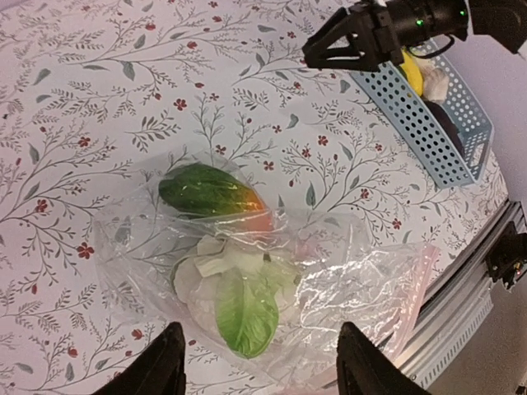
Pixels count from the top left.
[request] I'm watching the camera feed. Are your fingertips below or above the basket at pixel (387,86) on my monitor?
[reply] below
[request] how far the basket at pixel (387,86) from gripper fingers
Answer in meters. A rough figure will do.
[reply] 0.42
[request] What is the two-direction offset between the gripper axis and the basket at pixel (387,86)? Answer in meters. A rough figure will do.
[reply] right: 0.20, up: 0.08
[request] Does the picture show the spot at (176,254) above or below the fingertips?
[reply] above
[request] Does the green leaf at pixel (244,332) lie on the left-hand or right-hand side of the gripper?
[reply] left
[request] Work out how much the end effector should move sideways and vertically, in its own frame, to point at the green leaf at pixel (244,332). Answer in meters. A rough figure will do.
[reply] left: 0.01, down: 0.09
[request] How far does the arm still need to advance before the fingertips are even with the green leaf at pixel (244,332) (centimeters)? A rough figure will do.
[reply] 7
